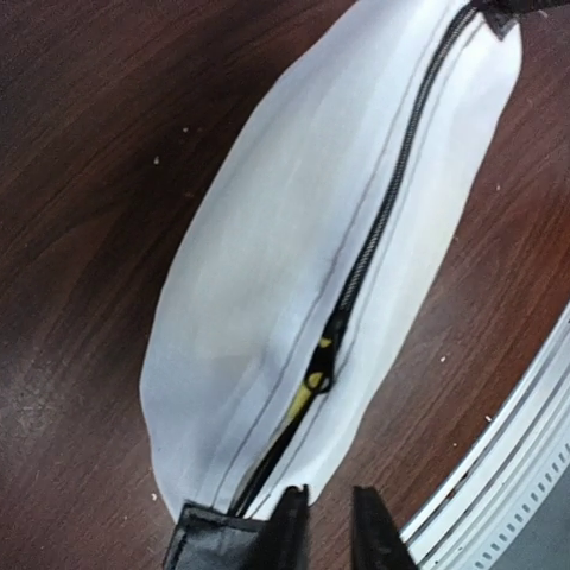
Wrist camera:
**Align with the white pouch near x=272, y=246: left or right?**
Left!

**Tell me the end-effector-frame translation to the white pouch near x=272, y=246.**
1.6cm to the left, then 5.6cm up, then 3.7cm forward

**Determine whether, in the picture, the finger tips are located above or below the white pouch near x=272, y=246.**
Below

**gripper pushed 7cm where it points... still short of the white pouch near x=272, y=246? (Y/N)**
N

